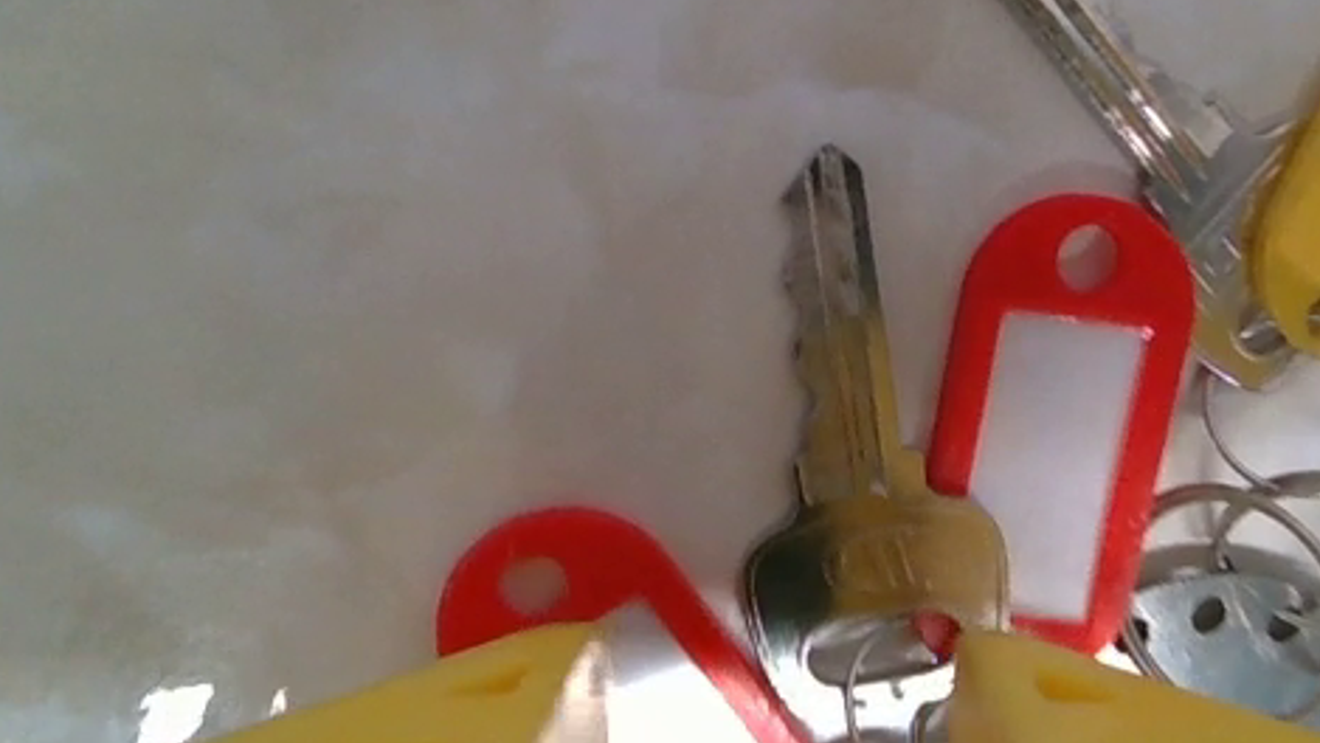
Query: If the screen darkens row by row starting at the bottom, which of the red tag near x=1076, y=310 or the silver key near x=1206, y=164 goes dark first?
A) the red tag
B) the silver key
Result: A)
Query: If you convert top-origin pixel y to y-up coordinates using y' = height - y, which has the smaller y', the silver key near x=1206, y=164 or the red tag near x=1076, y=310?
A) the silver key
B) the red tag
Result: B)
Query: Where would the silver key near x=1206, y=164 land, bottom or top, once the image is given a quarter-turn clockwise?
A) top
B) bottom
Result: B)
